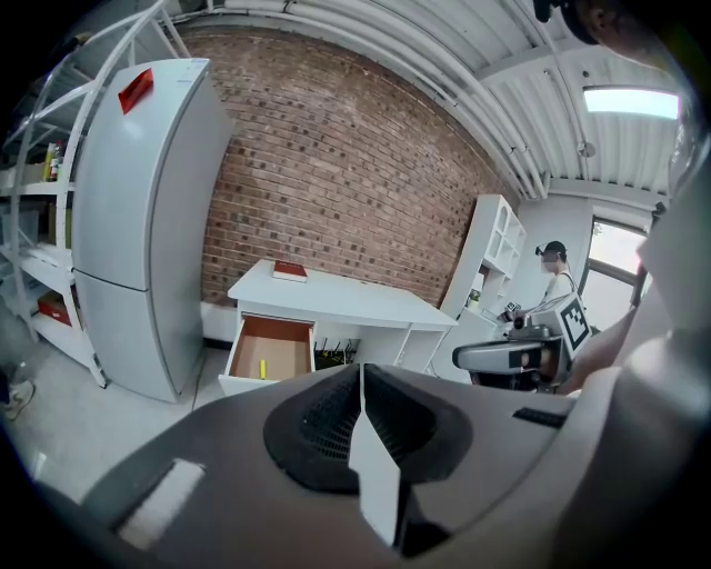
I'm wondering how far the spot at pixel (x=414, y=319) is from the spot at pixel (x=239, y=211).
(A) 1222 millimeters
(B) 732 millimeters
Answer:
A
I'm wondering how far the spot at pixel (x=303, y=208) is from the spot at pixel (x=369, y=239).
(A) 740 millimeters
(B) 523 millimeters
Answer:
B
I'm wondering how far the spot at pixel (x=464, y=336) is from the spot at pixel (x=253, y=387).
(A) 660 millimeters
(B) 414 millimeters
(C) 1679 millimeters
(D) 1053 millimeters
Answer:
C
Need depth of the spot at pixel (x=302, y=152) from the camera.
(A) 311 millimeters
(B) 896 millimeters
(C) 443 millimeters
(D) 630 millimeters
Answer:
B
